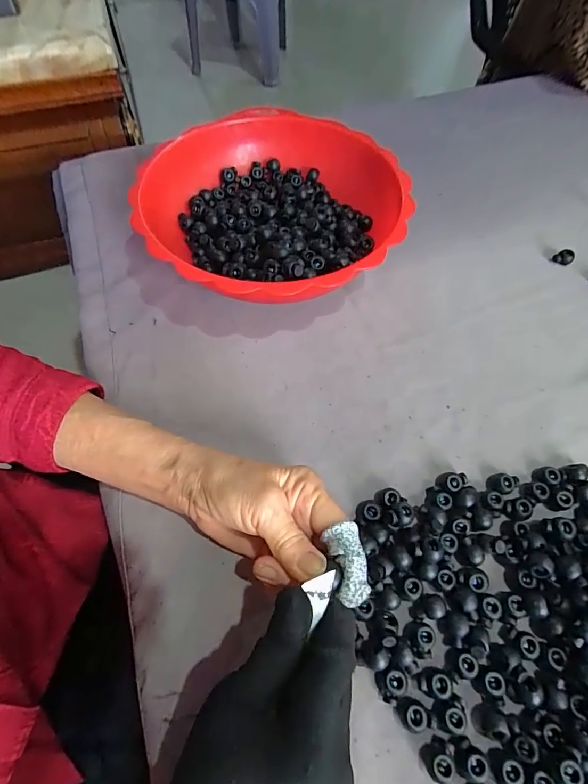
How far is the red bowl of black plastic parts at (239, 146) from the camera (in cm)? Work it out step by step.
Endpoints: (127, 200), (415, 200)
True size ≈ 27.6 cm
Size in the image = 415 − 127 = 288 px
Focal length ≈ 410 px
Depth = focal length × true size / size in the image = 410 × 27.6 / 288 = 39.3 cm
